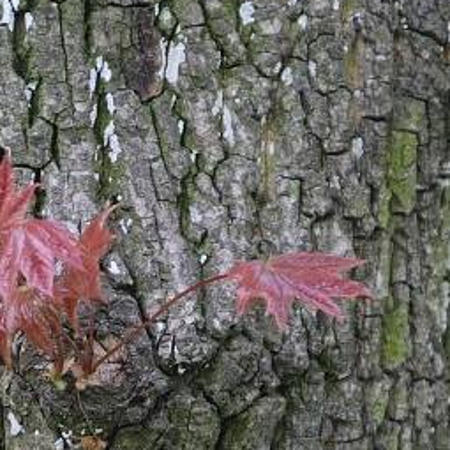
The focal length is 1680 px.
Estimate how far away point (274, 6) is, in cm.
70.7
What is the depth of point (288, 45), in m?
0.710
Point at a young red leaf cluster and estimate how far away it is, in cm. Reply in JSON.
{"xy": [62, 270], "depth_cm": 65.2}
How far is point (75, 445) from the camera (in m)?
0.707
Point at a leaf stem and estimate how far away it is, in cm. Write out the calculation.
Position in the image: (157, 316)
Endpoints: (87, 373), (228, 270)
Size in pixels = √((228 - 87)² + (373 - 270)²) = 175 px
Actual size ≈ 7.0 cm
Distance from the camera = focal length · actual size / size in pixels = 1680 · 7.0 / 175 = 67.2 cm
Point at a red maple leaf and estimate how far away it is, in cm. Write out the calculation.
Position in the image: (297, 283)
Endpoints: (225, 279), (366, 286)
Size in pixels = √((366 - 225)² + (286 - 279)²) = 141 px
Actual size ≈ 5.5 cm
Distance from the camera = focal length · actual size / size in pixels = 1680 · 5.5 / 141 = 65.5 cm
